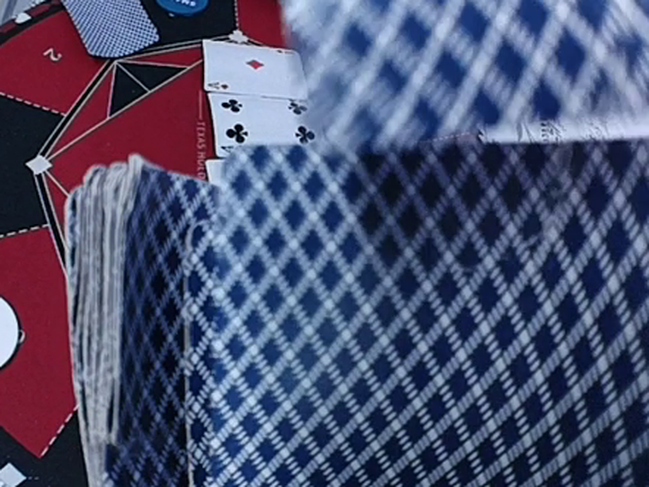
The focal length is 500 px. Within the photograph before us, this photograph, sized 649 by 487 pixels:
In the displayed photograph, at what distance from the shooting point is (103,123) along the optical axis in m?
0.313

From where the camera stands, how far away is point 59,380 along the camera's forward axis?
0.765 feet

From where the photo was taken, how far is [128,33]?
35.3 centimetres

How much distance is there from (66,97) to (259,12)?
202 millimetres

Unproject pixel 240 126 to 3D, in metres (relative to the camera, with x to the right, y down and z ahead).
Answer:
(-0.060, -0.084, 0.349)

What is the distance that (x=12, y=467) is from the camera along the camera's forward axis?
203 millimetres

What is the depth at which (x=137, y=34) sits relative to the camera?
0.354 metres

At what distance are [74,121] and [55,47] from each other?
0.258ft

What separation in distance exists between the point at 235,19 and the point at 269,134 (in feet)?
0.452

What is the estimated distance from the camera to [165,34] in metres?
0.370

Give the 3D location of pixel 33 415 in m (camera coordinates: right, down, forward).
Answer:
(-0.149, 0.093, 0.219)

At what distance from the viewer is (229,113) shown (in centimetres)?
35.2

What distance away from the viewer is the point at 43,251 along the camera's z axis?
0.260 m

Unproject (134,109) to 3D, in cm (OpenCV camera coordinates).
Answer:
(-13.5, -9.5, 32.8)

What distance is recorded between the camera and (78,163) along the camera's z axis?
294 millimetres

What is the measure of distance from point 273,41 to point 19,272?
0.287 metres
